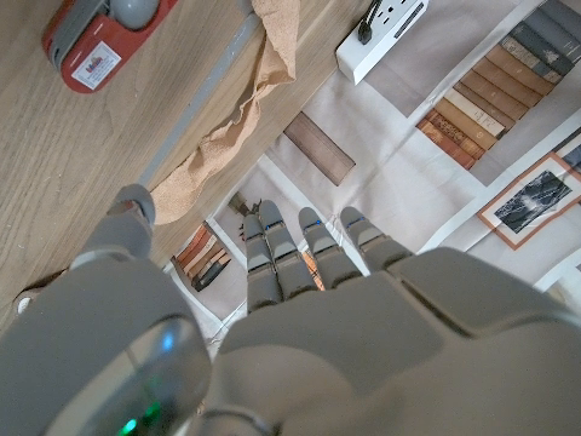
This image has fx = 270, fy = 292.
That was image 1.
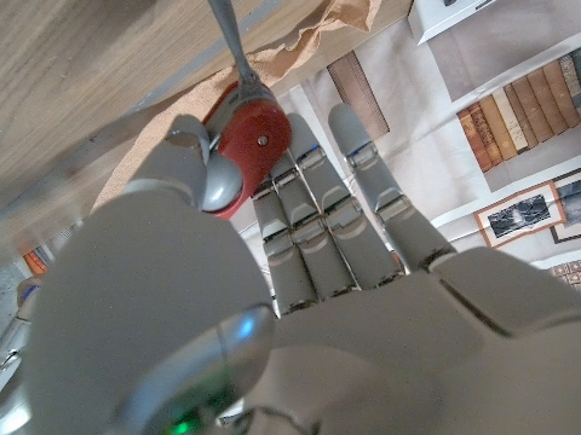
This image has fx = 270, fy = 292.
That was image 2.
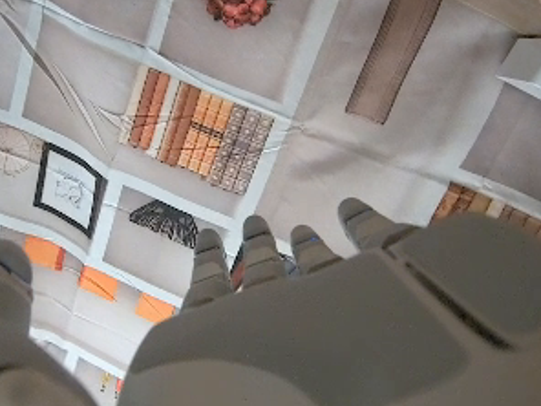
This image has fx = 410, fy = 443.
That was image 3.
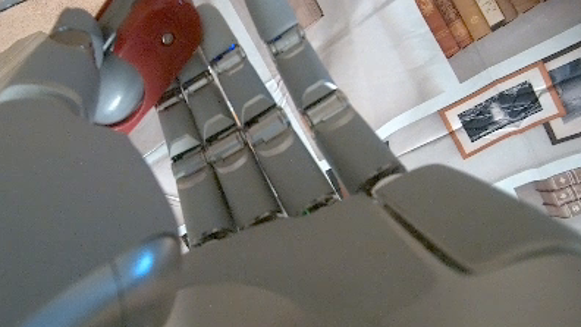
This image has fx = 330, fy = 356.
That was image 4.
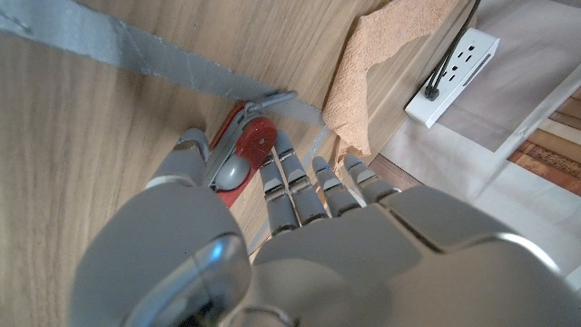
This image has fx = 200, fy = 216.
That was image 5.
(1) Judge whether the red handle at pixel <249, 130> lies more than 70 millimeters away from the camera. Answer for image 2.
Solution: Yes
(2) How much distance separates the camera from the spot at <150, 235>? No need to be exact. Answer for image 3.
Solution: 574 millimeters
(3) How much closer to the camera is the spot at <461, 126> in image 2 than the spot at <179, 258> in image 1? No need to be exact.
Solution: 216 millimeters
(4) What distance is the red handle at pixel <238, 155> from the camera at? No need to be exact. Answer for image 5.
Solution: 144 millimeters
